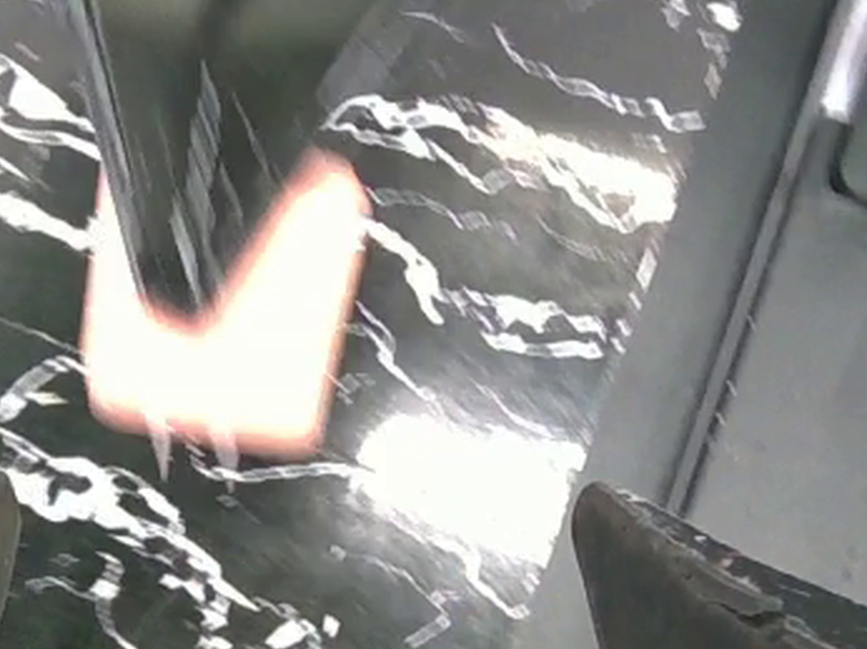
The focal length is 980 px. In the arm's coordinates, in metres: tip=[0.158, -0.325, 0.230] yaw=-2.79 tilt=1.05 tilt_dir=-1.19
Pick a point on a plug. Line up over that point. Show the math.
Plug: pixel (231, 324)
Spot straight below the gripper: (330, 542)
Error right in the picture: about -0.011 m
Error up in the picture: about 0.030 m
Picture right, in the arm's axes = (cos(yaw), sin(yaw)) = (cos(-2.79), sin(-2.79)) = (-0.939, -0.344)
Picture up, in the arm's axes = (-sin(yaw), cos(yaw)) = (0.344, -0.939)
Move = error right * picture right + error up * picture up = -0.011 * (-0.939, -0.344) + 0.030 * (0.344, -0.939) = (0.021, -0.024) m
Target = tip + move = (0.158, -0.325) + (0.021, -0.024) = (0.179, -0.349) m
Distance to move = sqrt(0.021^2 + (-0.024)^2) = 0.032 m
Lined up already (within 0.02 m)? 0.032 >= 0.02, so no
